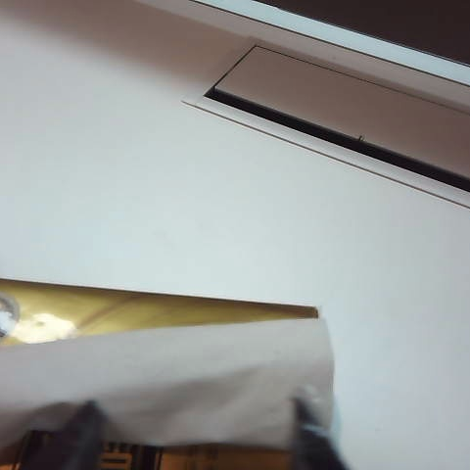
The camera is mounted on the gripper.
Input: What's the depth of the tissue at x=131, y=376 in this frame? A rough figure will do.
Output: Depth: 0.11 m.
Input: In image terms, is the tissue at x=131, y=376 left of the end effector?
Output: yep
